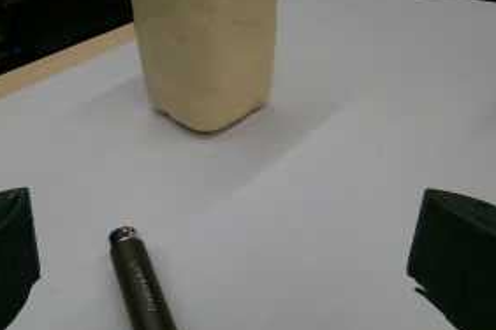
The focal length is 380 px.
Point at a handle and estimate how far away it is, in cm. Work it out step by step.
Pixel: (153, 329)
Edge pixels: (134, 329), (170, 316)
Apparent span = sqrt((170 - 134)**2 + (329 - 316)**2) = 38 px
Physical span ~ 1.7 cm
Distance from the camera = focal length * physical span / apparent span = 380 * 1.7 / 38 = 17.0 cm
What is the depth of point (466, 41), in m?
0.38
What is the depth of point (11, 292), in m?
0.08
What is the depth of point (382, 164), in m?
0.26
